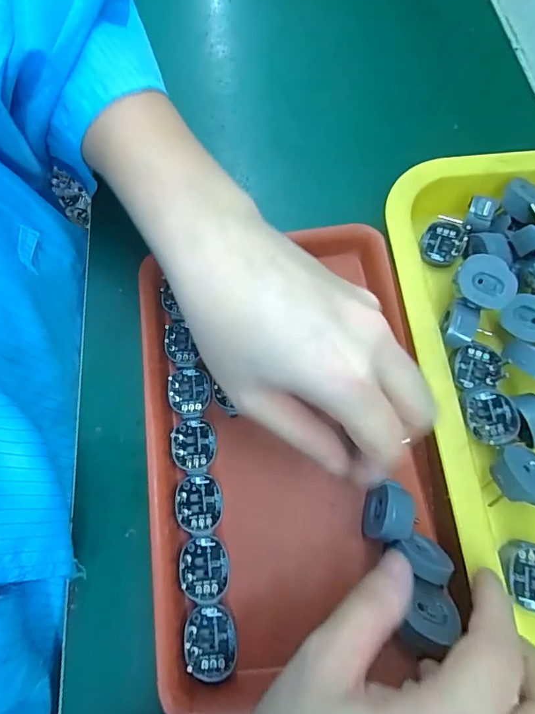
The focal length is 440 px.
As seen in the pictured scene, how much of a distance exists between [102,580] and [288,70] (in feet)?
2.357

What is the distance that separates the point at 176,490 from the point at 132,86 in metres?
0.212

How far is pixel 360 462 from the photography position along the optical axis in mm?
206

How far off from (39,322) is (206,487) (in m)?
0.126

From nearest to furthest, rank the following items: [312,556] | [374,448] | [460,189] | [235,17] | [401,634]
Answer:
[374,448], [401,634], [312,556], [460,189], [235,17]

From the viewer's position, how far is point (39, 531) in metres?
0.196

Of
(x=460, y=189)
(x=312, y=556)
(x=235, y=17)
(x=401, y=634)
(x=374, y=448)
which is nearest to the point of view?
(x=374, y=448)

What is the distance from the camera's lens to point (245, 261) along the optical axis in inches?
6.69

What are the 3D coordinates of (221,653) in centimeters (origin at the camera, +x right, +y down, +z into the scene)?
(-2.5, 13.6, 23.7)

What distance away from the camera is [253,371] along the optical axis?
0.572 ft

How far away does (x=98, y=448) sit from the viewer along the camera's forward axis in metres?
0.261

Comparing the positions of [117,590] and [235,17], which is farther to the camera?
[235,17]

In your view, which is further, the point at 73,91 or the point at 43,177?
the point at 43,177

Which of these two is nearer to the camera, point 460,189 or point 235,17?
point 460,189

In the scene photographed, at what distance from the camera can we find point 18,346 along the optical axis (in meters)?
0.200

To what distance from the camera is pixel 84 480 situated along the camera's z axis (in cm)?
25.9

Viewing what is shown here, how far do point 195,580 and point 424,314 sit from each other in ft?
0.604

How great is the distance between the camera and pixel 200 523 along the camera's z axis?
0.247 meters

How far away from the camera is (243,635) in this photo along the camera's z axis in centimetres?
25.0

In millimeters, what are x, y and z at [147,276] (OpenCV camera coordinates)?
(-79, -54, 271)

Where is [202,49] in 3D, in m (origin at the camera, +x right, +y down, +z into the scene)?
(-0.107, -0.516, 0.641)

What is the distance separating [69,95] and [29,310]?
0.110 metres

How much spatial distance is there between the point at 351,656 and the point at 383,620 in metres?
0.020
